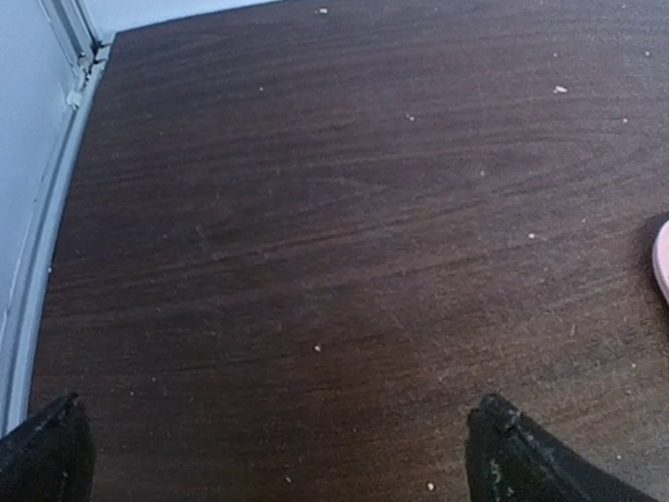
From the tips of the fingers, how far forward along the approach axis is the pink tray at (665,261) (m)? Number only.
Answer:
0.095
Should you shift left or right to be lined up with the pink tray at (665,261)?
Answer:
right
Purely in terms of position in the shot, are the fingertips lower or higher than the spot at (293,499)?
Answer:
higher
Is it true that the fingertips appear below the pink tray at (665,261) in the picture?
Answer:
yes
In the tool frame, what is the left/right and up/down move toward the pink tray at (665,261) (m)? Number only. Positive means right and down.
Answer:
[0.216, 0.027]
